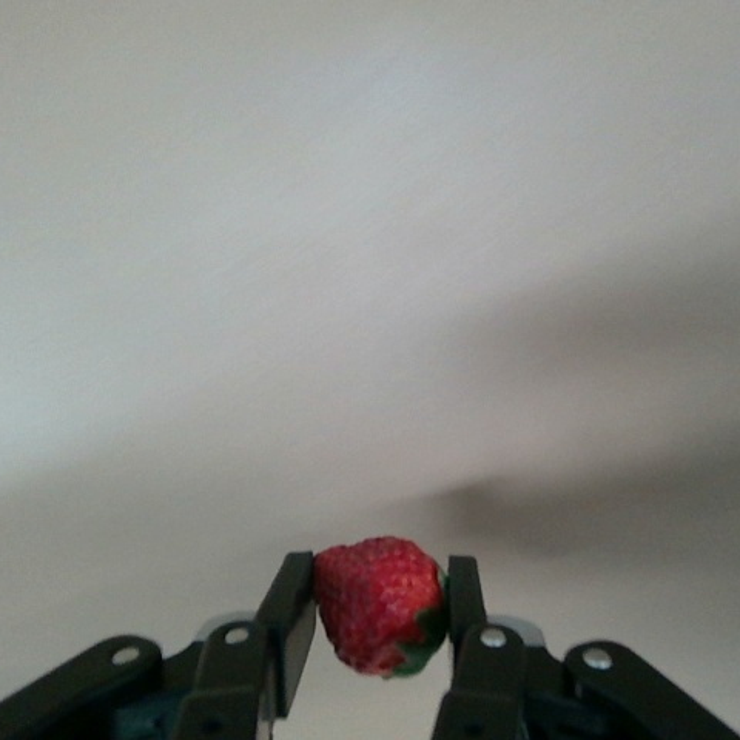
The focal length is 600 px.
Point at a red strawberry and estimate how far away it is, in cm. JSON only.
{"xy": [380, 586], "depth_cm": 13.8}
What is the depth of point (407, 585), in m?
0.139
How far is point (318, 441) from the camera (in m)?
0.221
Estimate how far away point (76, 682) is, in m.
0.102
